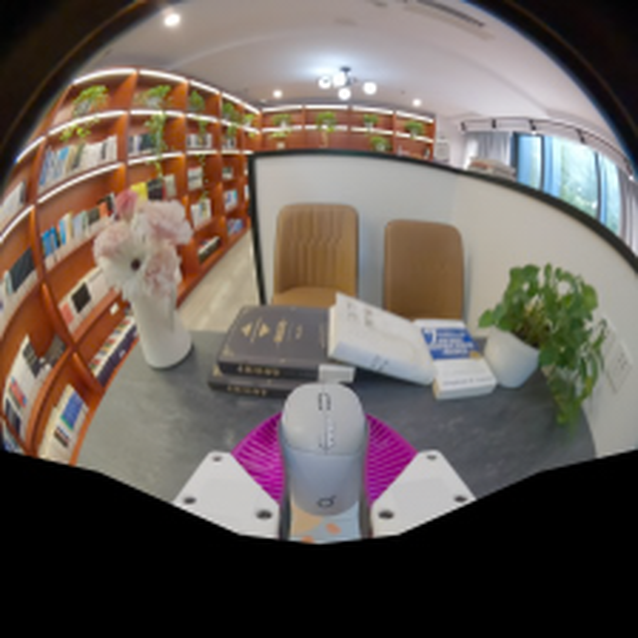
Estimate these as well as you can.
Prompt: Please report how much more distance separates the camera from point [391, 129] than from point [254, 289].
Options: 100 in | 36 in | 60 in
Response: 36 in

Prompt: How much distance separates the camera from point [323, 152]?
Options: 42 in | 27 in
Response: 42 in

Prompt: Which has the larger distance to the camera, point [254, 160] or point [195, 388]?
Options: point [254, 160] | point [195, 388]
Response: point [254, 160]

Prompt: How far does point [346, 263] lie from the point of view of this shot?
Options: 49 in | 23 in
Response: 49 in

